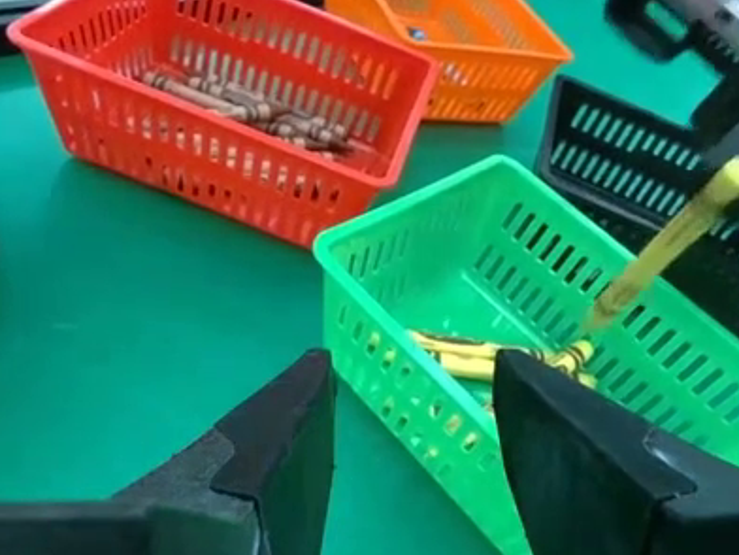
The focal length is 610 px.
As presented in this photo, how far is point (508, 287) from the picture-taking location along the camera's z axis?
0.279 metres

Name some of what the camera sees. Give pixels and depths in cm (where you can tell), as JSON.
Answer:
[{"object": "green tray", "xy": [577, 382]}, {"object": "yellow crayon", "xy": [670, 244], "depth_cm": 17.4}]

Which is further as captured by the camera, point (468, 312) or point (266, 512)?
point (468, 312)

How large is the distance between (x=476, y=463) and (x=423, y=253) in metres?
0.093

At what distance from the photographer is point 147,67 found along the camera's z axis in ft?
1.002

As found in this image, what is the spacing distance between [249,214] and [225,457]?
201 millimetres

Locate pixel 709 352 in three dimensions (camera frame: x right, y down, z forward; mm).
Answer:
(128, 28, 232)

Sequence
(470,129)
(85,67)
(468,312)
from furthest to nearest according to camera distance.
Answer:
(470,129) > (468,312) > (85,67)

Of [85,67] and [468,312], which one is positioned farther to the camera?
[468,312]

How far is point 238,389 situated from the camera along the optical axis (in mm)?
221

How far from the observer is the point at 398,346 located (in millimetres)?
181

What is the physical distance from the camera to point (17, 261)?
0.225m

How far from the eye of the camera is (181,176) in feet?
0.826

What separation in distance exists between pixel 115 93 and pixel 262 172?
6.1cm

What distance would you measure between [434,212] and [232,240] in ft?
0.292

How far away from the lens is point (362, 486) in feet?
0.686

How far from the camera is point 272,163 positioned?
0.756ft

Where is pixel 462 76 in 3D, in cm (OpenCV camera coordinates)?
(5.1, -11.1, 33.7)
